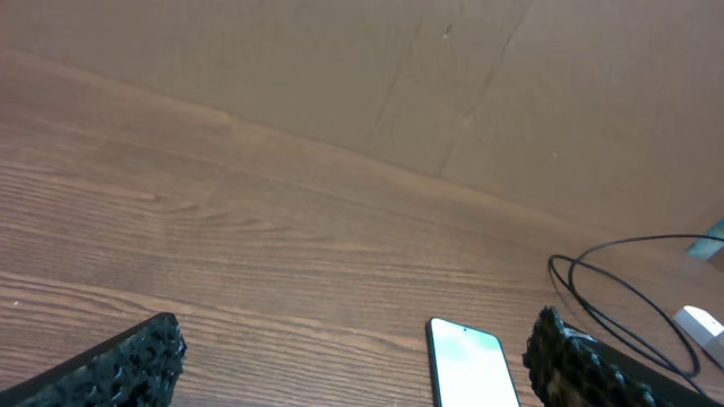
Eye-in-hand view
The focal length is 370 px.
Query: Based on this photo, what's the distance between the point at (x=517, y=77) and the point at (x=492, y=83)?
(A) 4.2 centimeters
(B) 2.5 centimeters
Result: A
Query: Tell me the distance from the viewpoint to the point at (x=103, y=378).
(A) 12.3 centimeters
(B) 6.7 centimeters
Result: B
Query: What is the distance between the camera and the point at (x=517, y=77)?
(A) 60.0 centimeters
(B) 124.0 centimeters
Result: A
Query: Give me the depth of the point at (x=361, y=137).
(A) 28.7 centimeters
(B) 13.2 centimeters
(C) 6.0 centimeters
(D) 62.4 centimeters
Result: D
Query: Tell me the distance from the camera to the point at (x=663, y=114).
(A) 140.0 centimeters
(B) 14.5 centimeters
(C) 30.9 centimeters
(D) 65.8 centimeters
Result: D
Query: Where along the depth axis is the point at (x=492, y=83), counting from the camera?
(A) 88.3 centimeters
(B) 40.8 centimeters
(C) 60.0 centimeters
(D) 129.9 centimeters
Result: C
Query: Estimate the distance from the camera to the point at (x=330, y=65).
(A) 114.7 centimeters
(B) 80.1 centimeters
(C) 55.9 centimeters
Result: C
